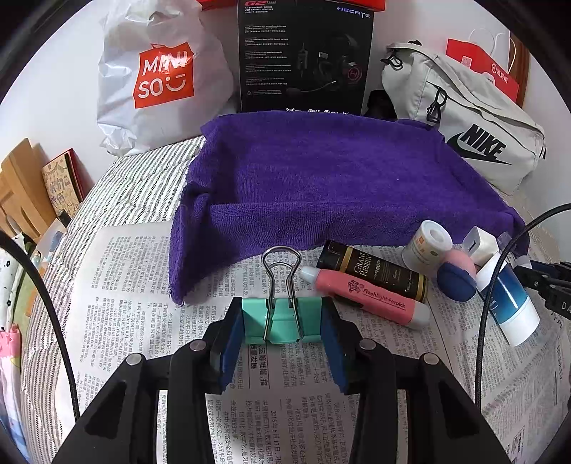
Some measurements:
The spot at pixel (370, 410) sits 1.7 inches from the camera.
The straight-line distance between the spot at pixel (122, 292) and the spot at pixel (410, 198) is 10.4 inches.
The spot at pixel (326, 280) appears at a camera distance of 5.0 inches.
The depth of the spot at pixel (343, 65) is 9.7 inches.
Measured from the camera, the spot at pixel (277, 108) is 12.1 inches away.
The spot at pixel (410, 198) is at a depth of 7.4 inches.
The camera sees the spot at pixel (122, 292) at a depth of 4.9 inches.
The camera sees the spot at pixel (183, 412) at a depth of 1.7 inches.
